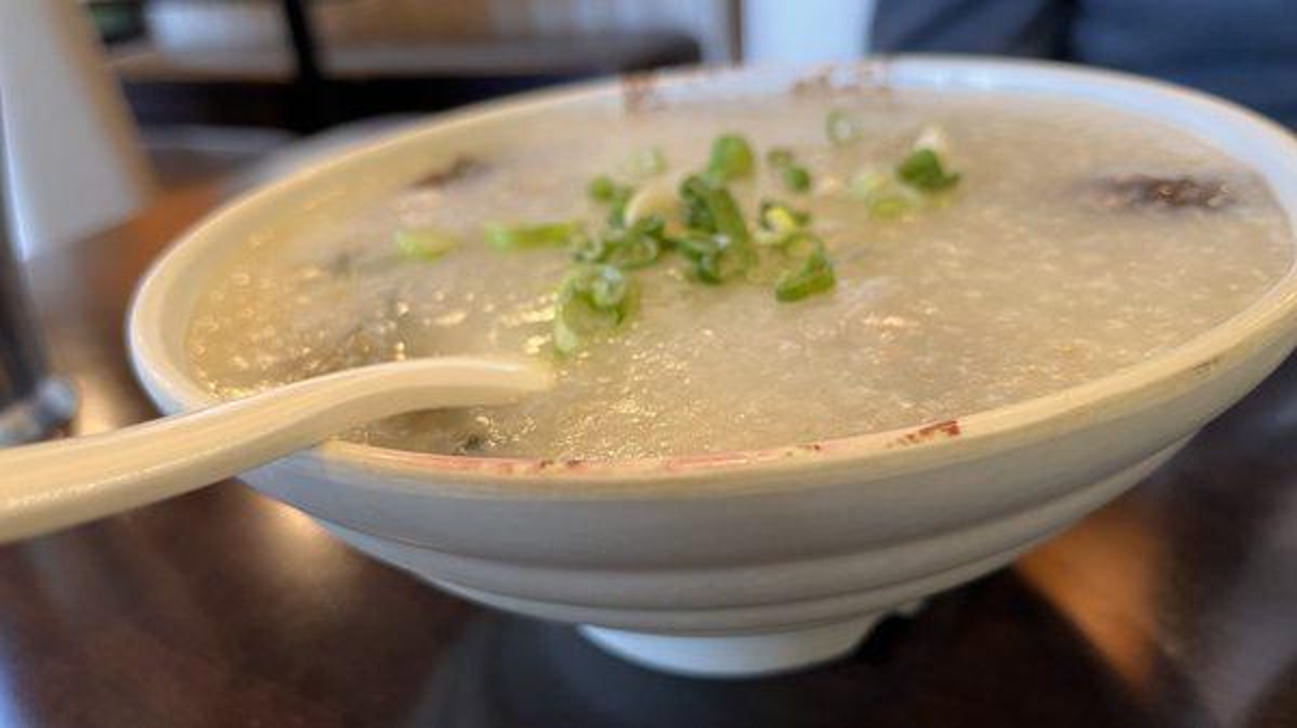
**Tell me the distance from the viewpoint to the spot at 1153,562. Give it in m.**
The camera is 0.308 metres from the spot at 1153,562.

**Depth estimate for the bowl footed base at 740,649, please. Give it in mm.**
Its depth is about 289 millimetres.

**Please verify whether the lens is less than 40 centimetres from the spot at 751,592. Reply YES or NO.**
YES

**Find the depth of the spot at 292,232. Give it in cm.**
About 37.0 centimetres.

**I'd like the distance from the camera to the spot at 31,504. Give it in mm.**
The spot at 31,504 sits about 228 millimetres away.

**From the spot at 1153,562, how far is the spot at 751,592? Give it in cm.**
Approximately 9.3 centimetres.

